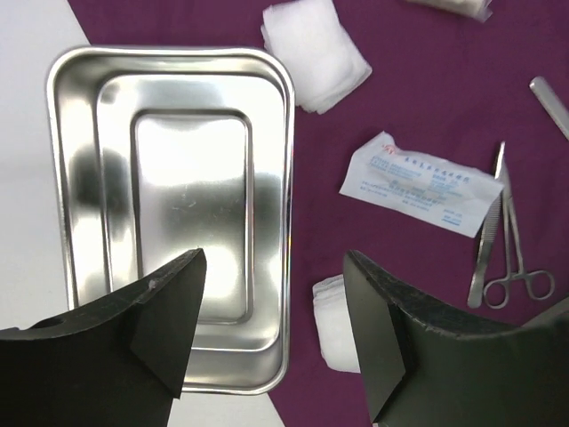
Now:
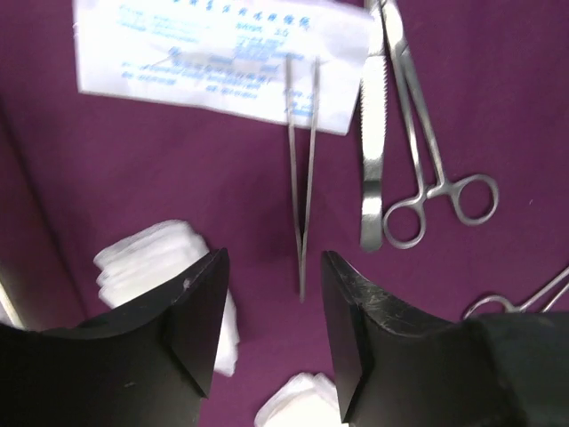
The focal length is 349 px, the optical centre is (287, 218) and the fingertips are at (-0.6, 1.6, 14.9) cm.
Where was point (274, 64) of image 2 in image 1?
[445, 196]
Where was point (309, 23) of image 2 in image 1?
[468, 180]
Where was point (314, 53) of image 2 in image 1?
[466, 194]
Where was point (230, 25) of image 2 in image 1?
[430, 175]
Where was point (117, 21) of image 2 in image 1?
[371, 163]
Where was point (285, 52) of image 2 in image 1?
[453, 191]
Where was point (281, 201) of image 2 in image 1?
[427, 269]
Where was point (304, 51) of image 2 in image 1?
[462, 192]
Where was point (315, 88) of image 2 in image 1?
[461, 211]
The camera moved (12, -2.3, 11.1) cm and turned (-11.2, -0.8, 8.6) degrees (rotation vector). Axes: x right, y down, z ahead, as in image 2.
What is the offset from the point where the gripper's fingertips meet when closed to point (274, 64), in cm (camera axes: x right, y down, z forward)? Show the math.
In image 1: (445, 196)
Lens distortion: small
Corrected for the turn = (445, 196) rotated by (11.2, 0.8, -8.6) degrees = (447, 100)
Disparity in x = 447 − 274 = 173 px
Pixels from centre = 447 − 287 = 160 px
Depth = (focal length × move right − pixels from centre × move ahead) / disparity = (349 × 12 − 160 × 11.1) / 173 = (4188 − 1776) / 173 = 2412 / 173 = 13.9 cm
Right of the camera = (x − centre x) × depth / focal length = (274 − 287) × 13.9 / 349 = -0.5 cm
Down from the camera = (y − centre y) × depth / focal length = (64 − 218) × 13.9 / 349 = -6.1 cm
From the fingertips = (right, down, depth) − fingertips = (-0.5, -6.1, 13.9) − (-0.6, 1.6, 14.9) = (0.1, -7.7, -1.0) cm
Would closing now pinch that exact spot? no
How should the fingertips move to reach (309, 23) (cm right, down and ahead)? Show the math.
In image 1: (468, 180)
Lens distortion: small
Corrected for the turn = (468, 180) rotated by (11.2, 0.8, -8.6) degrees = (470, 79)
Disparity in x = 470 − 309 = 161 px
Pixels from centre = 470 − 287 = 183 px
Depth = (focal length × move right − pixels from centre × move ahead) / disparity = (349 × 12 − 183 × 11.1) / 161 = (4188 − 2031.3) / 161 = 2156.7 / 161 = 13.4 cm
Right of the camera = (x − centre x) × depth / focal length = (309 − 287) × 13.4 / 349 = 0.8 cm
Down from the camera = (y − centre y) × depth / focal length = (23 − 218) × 13.4 / 349 = -7.5 cm
From the fingertips = (right, down, depth) − fingertips = (0.8, -7.5, 13.4) − (-0.6, 1.6, 14.9) = (1.4, -9.1, -1.5) cm
Would closing now pinch that exact spot? no
